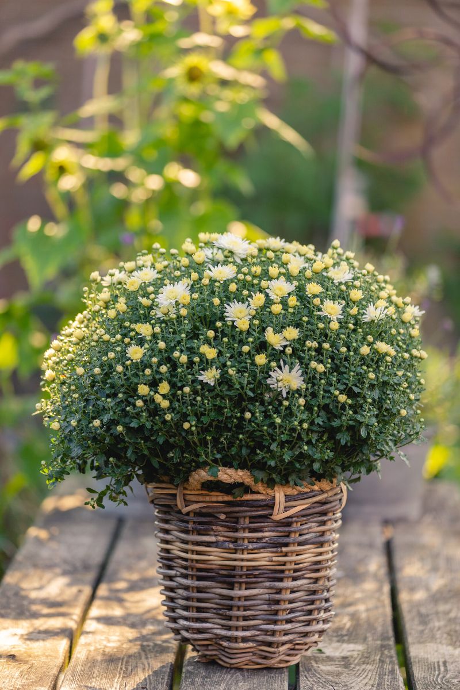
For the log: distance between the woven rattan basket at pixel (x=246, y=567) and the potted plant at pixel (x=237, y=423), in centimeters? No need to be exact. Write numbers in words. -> Seventeen centimetres.
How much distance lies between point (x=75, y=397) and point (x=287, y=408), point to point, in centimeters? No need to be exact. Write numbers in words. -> Twenty-three centimetres.
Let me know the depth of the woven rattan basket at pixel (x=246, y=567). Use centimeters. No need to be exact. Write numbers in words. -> One hundred twenty-eight centimetres.
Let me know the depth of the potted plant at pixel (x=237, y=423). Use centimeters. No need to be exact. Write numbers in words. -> One hundred twenty-four centimetres.
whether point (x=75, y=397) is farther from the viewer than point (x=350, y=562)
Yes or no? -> No.
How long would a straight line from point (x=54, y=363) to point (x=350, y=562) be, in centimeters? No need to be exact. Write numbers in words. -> Sixty-four centimetres.
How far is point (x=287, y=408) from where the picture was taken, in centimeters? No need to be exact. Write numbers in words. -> One hundred twenty-two centimetres.
